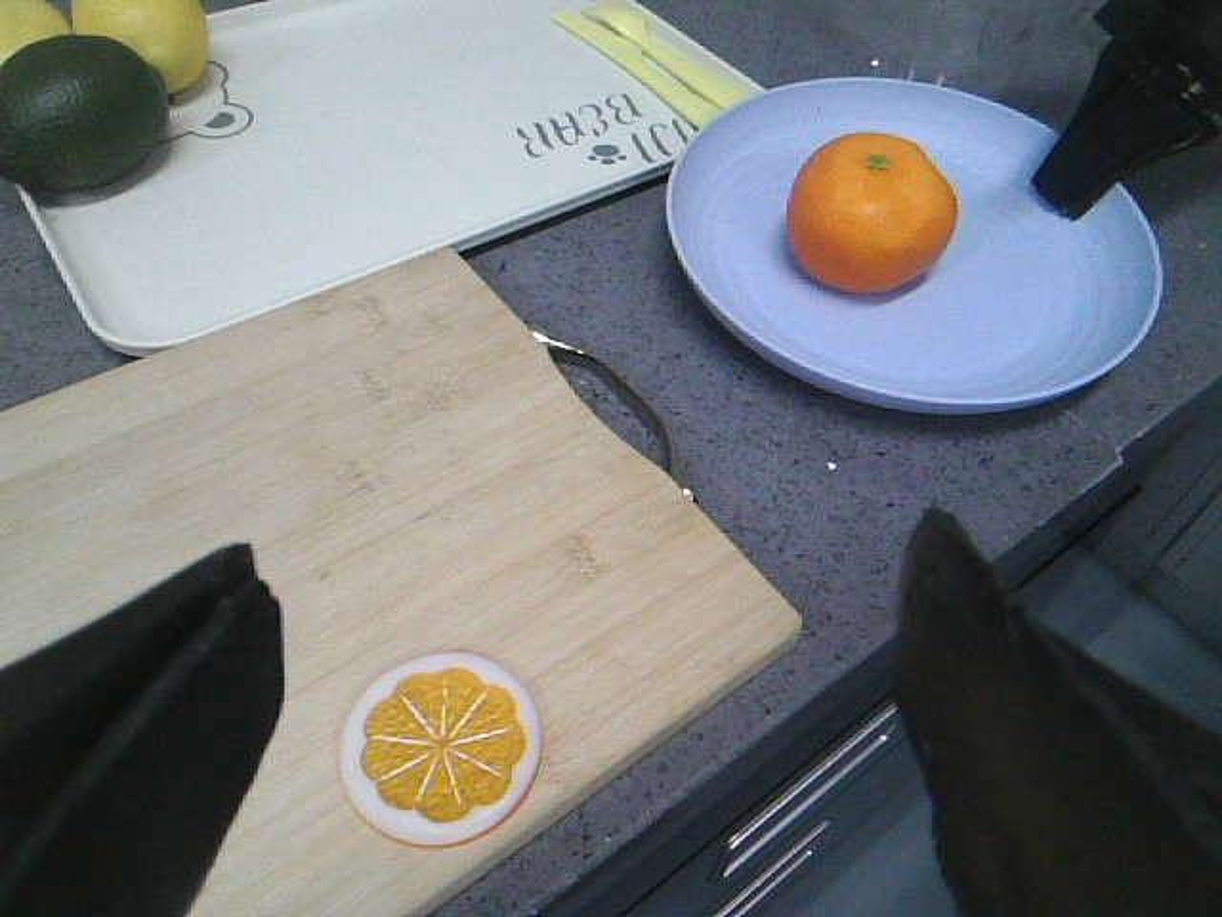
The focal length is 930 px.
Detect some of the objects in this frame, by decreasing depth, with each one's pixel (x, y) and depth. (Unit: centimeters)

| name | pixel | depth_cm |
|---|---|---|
| white tray | [321, 144] | 50.5 |
| light blue plate | [1028, 304] | 45.2 |
| orange fruit | [867, 213] | 41.6 |
| wooden cutting board | [407, 470] | 34.6 |
| orange fruit | [440, 749] | 27.5 |

